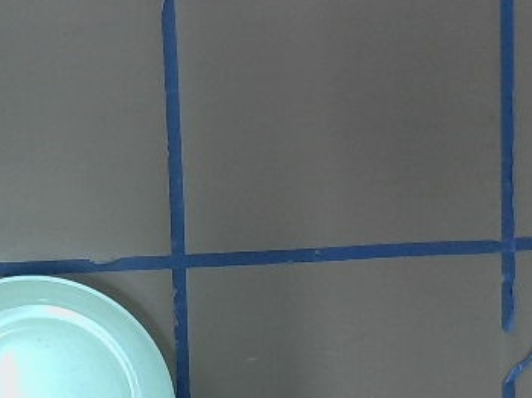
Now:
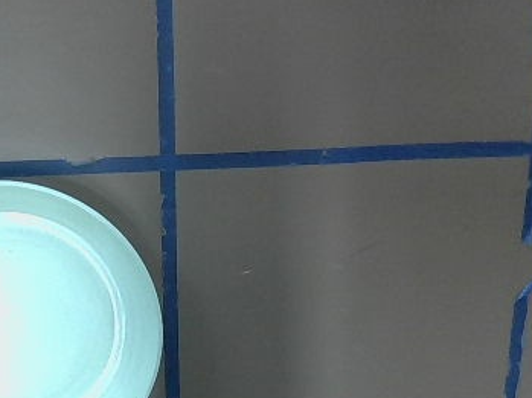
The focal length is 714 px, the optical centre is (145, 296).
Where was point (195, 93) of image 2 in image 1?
[202, 202]
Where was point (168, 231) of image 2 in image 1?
[180, 321]
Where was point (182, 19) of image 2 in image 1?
[189, 141]
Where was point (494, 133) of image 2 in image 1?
[467, 233]
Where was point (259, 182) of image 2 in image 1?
[261, 277]
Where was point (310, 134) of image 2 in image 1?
[303, 236]
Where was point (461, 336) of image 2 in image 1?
out of view
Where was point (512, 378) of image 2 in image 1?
out of view
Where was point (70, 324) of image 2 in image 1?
out of view
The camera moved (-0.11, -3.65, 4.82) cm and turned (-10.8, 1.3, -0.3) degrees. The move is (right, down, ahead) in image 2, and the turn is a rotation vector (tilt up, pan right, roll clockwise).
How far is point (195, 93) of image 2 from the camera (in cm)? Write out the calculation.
In image 1: (202, 202)
Lens distortion: small
Without the rotation = (202, 202) rotated by (10.8, -1.3, 0.3) degrees = (189, 60)
Shift in y = 60 - 93 = -33 px
Pixels from centre = 60 - 296 = -236 px
Depth = (focal length × move down - pixels from centre × move ahead) / shift = (714 × (-3.65) - (-236) × 4.82) / (-33) = (-2606.1 - (-1137.52)) / (-33) = -1468.58 / (-33) = 44.5 cm
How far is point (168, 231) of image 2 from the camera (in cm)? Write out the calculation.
In image 1: (180, 321)
Lens distortion: small
Without the rotation = (180, 321) rotated by (10.8, -1.3, 0.3) degrees = (164, 186)
Shift in y = 186 - 231 = -45 px
Pixels from centre = 186 - 296 = -110 px
Depth = (focal length × move down - pixels from centre × move ahead) / shift = (714 × (-3.65) - (-110) × 4.82) / (-45) = (-2606.1 - (-530.2)) / (-45) = -2075.9 / (-45) = 46.1 cm
